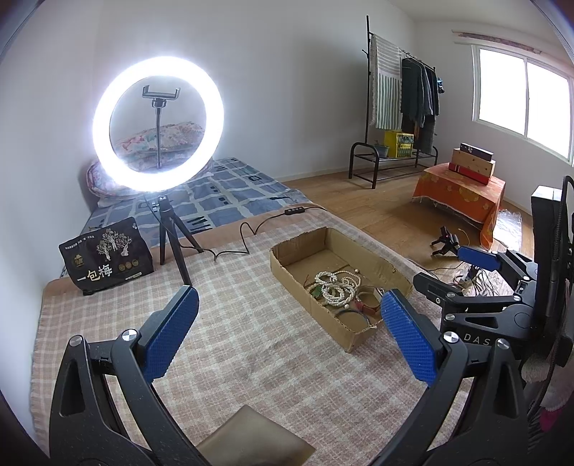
From where the picture was taken, the checked blanket at (222, 341) is about 0.33 m away.
From where the picture was taken, the surface at (262, 157) is about 1.79 m away.
The z-distance from the camera to the surface at (341, 126) is 2.04 m.
The picture puts the surface at (342, 49) at a depth of 1.62 m.
The depth of the surface at (122, 281) is 0.41 m.
When the surface at (466, 272) and the surface at (353, 92) are compared by camera distance, the farther is the surface at (353, 92).
The surface at (341, 126) and the checked blanket at (222, 341) are 2.19 m apart.
The camera sees the surface at (262, 400) at a depth of 0.24 m.
